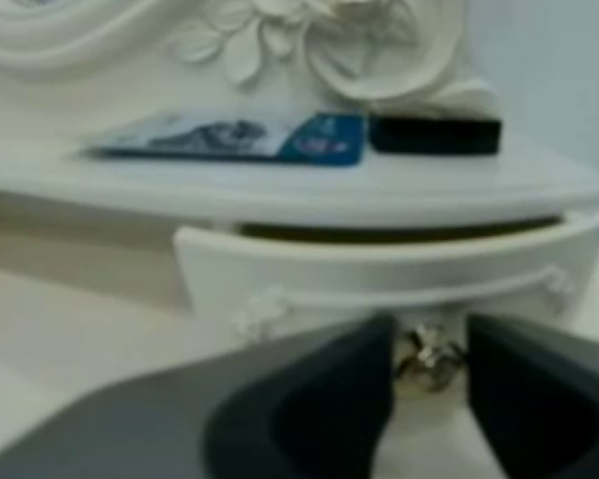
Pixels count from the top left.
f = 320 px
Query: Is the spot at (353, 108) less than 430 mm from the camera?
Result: Yes.
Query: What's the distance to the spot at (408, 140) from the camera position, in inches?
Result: Around 5.3 in.
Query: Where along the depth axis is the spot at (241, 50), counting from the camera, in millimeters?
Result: 207 mm or so.
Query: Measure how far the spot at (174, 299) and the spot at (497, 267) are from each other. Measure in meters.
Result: Best guess: 0.185 m.
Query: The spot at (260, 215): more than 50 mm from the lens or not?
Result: Yes.
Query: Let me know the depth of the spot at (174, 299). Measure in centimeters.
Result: Roughly 21.4 cm.
